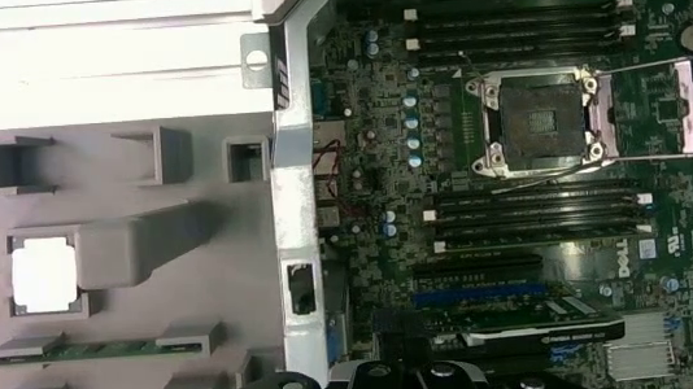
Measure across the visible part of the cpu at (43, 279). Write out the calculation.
True size ≈ 5.1 cm
Endpoints: (41, 237), (46, 311)
Apparent size = √((46 - 41)² + (311 - 237)²) = 74 px
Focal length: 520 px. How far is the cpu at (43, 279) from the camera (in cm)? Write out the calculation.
Distance from the camera = focal length × true size / apparent size = 520 × 5.1 / 74 = 35.8 cm
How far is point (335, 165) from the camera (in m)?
0.329
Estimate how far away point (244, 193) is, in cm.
36.7
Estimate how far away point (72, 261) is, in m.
0.349
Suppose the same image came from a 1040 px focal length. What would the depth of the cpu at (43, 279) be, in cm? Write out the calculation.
Distance from the camera = focal length × true size / apparent size = 1040 × 5.1 / 74 = 71.7 cm
